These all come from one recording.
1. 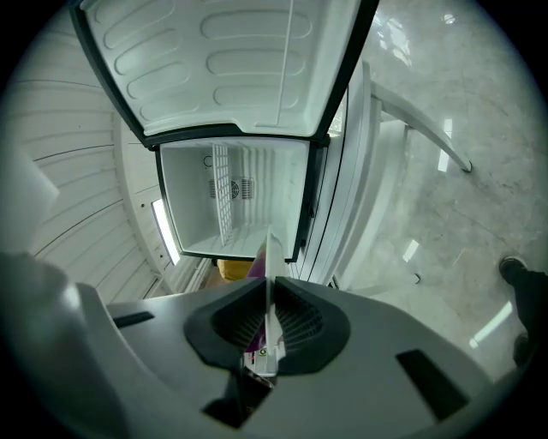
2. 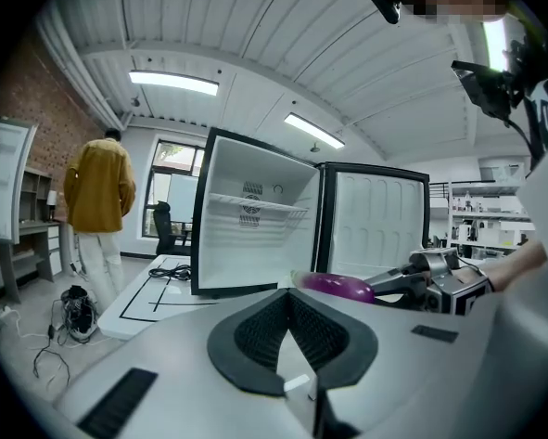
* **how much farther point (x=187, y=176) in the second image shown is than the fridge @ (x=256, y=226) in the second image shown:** 196.5 cm
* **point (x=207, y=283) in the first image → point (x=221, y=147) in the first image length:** 361.5 cm
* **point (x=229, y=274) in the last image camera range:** 43.3 cm
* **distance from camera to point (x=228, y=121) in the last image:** 246.5 cm
